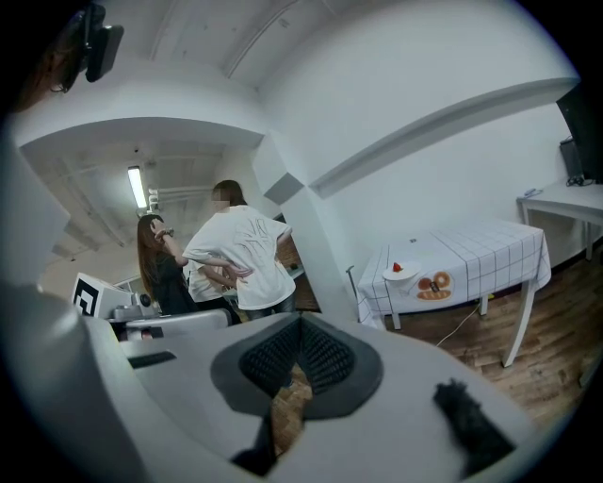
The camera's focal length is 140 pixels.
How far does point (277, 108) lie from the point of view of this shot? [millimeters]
I'd say 1176 millimetres.
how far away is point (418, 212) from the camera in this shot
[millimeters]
Maybe 833 millimetres.
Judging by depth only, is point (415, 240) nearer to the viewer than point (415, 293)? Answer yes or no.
No.
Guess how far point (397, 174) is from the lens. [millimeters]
It's about 867 millimetres away.
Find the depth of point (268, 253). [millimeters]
I'd estimate 804 millimetres.
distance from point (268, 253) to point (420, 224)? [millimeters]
Roughly 1059 millimetres.
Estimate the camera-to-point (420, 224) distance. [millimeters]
The camera is 841 millimetres from point (420, 224).
